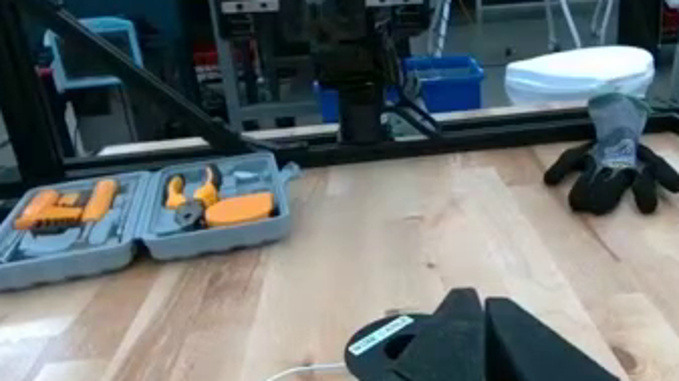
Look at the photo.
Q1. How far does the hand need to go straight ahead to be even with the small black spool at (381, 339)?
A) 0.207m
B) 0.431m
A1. A

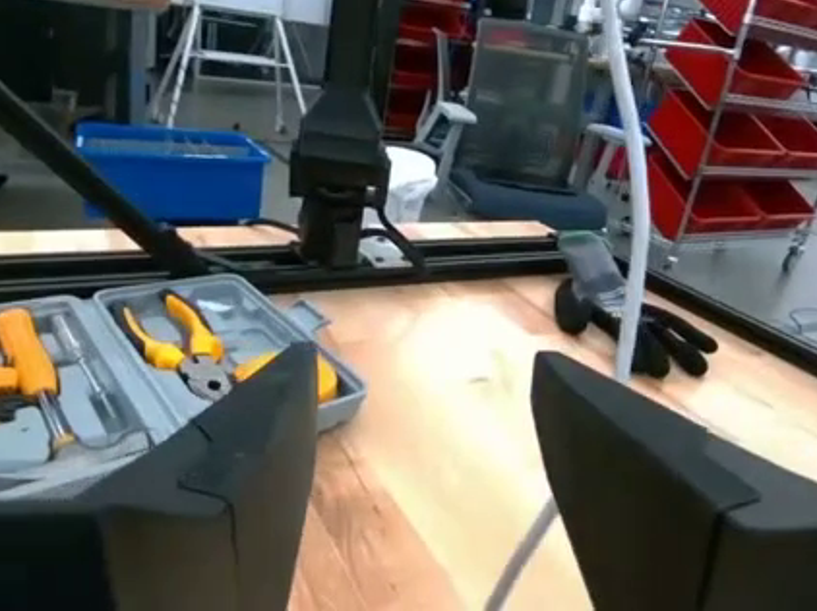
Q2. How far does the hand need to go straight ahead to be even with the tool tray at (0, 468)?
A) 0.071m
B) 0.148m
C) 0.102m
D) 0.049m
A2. B

